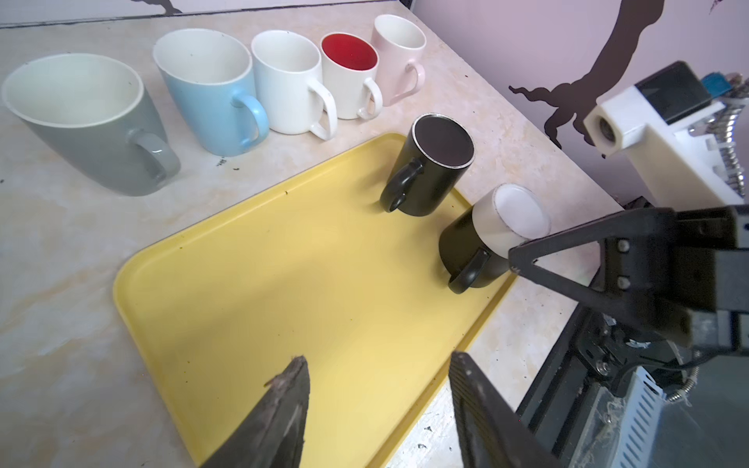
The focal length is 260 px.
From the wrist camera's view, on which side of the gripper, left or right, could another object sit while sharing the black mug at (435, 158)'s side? right
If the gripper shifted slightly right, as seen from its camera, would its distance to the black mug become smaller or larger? smaller
